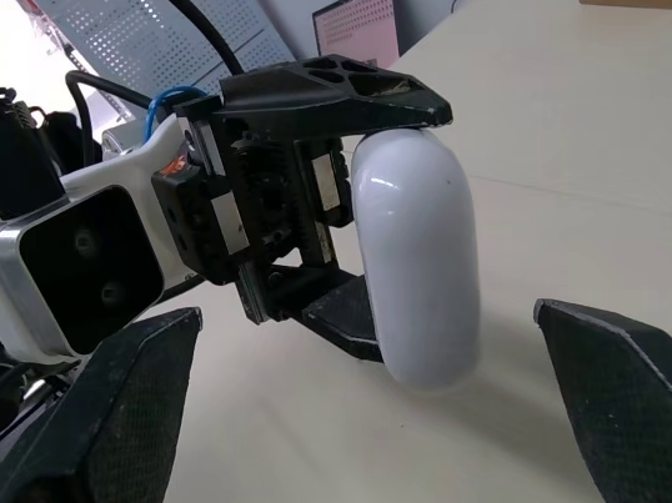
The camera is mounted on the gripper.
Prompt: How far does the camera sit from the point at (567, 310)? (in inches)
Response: 3.6

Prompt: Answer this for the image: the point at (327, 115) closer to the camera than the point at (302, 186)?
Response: yes

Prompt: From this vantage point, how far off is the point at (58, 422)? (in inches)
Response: 2.4

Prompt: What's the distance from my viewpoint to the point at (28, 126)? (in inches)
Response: 5.7

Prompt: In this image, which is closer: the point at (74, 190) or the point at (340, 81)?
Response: point at (340, 81)

